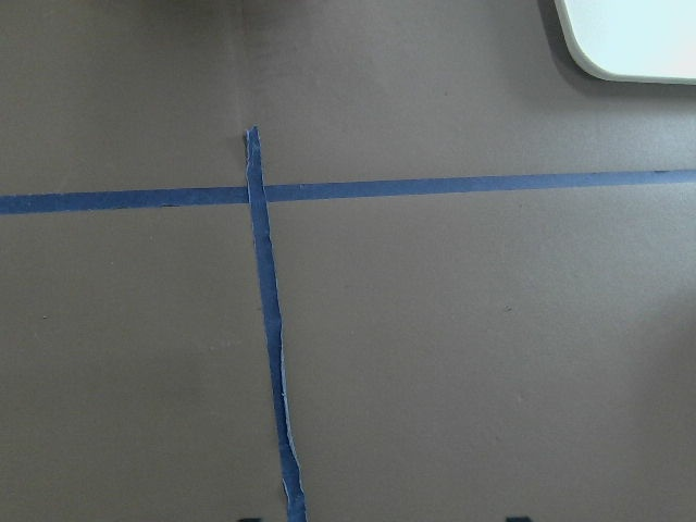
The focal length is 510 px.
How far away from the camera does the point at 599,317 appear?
33.1 cm

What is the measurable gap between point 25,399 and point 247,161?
16.0cm

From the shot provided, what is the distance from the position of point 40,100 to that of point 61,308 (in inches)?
4.37

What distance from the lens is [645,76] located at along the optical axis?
380mm

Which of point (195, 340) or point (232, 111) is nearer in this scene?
point (195, 340)

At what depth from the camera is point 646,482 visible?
1.024 ft

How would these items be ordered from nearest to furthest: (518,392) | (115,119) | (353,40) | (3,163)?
(3,163) < (115,119) < (518,392) < (353,40)

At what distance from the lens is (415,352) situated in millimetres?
289

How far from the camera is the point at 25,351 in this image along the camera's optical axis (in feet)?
0.769

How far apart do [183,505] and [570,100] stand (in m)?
0.358

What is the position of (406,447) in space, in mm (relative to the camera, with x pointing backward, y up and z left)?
(-275, -100, -31)

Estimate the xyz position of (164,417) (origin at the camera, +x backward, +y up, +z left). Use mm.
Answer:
(-245, -74, 89)

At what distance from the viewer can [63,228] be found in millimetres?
252

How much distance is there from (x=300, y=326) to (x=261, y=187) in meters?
0.081

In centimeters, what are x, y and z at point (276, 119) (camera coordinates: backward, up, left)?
(-29.8, 8.5, 4.2)

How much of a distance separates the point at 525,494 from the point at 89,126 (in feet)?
1.031

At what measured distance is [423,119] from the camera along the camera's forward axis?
1.074ft

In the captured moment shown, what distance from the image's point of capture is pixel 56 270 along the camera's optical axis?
0.809ft

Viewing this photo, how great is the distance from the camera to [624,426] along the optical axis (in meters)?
0.317

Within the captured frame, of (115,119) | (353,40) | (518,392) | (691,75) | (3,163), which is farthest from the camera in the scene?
(691,75)

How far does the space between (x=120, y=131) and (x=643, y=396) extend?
354 millimetres

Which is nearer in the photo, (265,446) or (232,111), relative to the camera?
(265,446)
